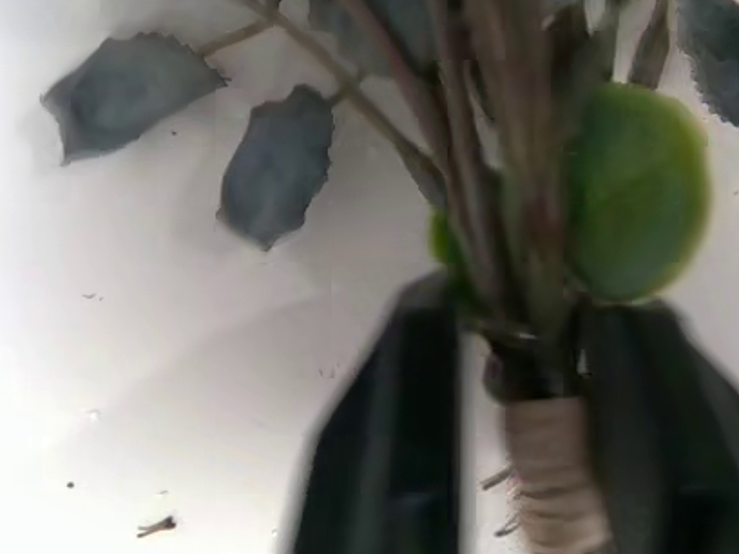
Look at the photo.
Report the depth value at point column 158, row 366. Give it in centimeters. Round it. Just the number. 13
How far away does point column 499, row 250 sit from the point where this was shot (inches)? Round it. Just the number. 4
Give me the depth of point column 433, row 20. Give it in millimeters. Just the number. 84
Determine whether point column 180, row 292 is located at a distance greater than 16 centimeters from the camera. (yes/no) no
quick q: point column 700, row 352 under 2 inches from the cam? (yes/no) no
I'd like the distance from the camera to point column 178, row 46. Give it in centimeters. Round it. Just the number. 12
